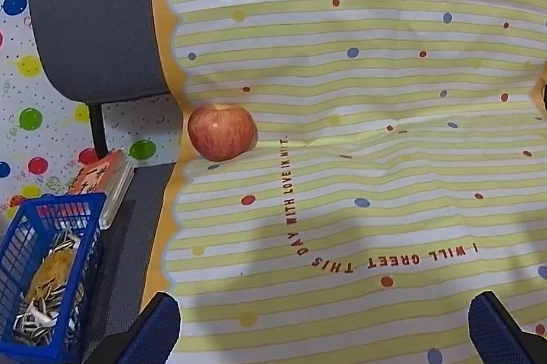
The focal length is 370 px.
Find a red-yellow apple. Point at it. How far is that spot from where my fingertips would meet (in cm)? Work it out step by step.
Where the fingertips would meet: at (321, 290), depth ≈ 13.1 cm
Red-yellow apple: at (222, 133), depth ≈ 40.8 cm
Ahead = object depth − fingertip depth = 40.8 − 13.1 = 27.7 cm
Right of the fingertips ≈ -11.5 cm
Down from the fingertips ≈ -10.6 cm
Total distance = √(ahead² + right² + down²) = √(27.7² + (-11.5)² + (-10.6)²) = 31.8 cm
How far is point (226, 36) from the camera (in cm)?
38.1
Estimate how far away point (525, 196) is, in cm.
36.6
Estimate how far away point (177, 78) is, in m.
0.407
